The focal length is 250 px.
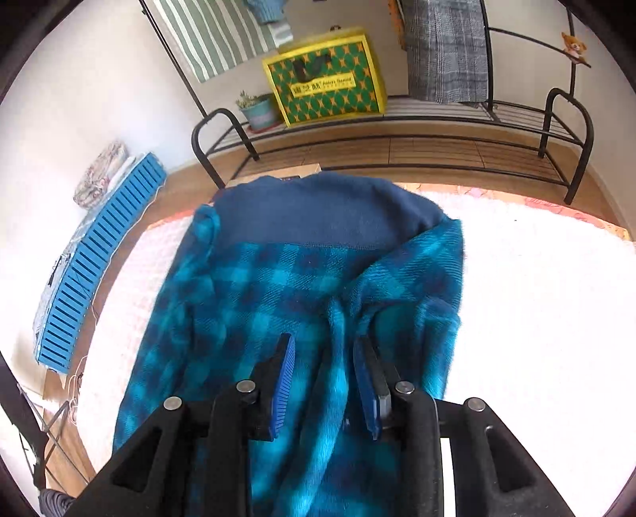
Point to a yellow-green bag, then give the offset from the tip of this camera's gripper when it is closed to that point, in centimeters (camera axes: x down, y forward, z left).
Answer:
(326,83), offset (-60.0, 42.9, -2.2)

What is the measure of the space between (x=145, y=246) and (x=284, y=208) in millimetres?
423

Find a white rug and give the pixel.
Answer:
[536, 302]

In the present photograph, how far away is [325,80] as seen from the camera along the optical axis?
553mm

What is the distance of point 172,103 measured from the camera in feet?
3.63

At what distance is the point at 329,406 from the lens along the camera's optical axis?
15.9 cm

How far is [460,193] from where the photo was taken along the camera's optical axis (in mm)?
272

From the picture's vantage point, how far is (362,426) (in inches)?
6.06

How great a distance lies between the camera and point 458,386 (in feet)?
0.55

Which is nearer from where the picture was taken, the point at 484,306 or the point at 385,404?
the point at 385,404

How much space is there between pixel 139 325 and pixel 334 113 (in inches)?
29.93

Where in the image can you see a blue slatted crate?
[99,259]

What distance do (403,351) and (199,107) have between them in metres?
1.16

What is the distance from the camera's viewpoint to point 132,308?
364mm

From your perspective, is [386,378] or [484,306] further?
[484,306]

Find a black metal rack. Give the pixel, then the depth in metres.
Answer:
[397,137], 0.878 metres

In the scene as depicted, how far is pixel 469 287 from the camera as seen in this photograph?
0.684 ft

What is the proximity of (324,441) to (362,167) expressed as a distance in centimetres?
89.2

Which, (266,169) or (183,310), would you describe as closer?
(183,310)

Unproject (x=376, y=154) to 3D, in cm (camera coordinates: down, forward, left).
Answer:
(-47.8, 87.3, -22.9)

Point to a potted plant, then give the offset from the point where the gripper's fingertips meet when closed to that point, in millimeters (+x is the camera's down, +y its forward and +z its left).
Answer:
(258, 111), offset (-639, 610, 222)

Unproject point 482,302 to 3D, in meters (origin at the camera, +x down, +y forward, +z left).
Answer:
(0.027, 0.197, -0.158)
